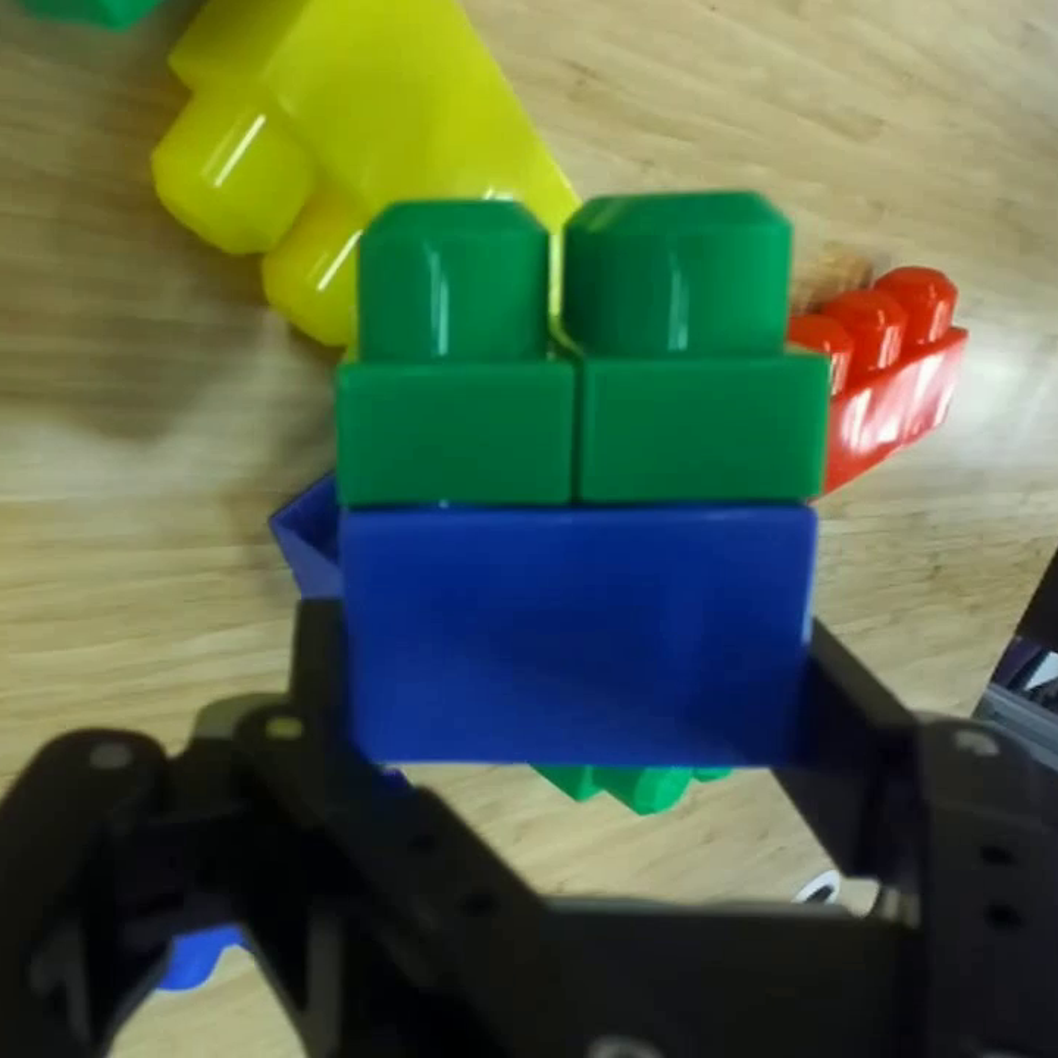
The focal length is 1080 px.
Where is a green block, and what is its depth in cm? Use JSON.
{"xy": [695, 428], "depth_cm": 14.2}
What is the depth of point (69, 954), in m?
0.09
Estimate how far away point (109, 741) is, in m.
0.11
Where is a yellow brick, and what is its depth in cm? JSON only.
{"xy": [401, 103], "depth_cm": 18.5}
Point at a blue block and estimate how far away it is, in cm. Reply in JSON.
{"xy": [578, 634], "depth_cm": 14.9}
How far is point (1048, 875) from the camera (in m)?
0.09
